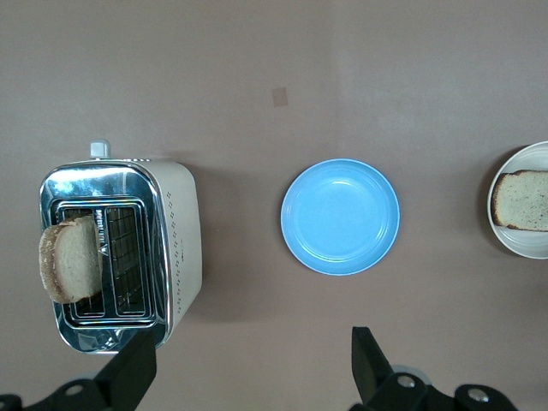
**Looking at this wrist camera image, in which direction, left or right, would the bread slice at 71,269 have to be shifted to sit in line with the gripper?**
right

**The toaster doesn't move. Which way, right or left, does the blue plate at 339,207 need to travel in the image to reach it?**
left

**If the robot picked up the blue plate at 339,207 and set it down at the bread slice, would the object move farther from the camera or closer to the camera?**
closer

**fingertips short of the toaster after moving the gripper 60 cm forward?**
No.

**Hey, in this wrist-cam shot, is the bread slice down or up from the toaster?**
down

